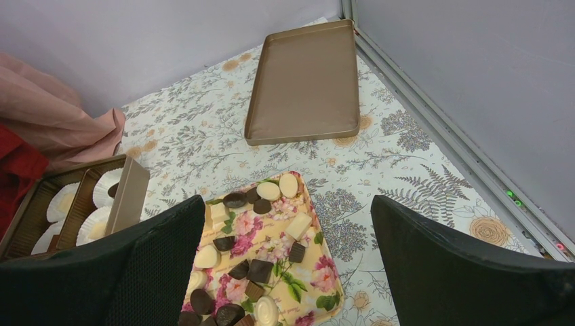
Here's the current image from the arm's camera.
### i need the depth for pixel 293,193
Close to 431 millimeters.

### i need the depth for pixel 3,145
Close to 421 millimeters.

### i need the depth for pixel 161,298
Close to 100 millimeters.

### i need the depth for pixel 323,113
Close to 522 millimeters.

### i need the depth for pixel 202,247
Close to 428 millimeters.

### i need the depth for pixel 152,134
Close to 615 millimeters.

